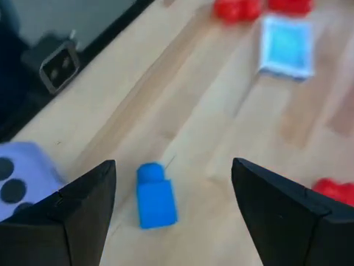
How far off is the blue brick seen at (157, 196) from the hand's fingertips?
112 millimetres
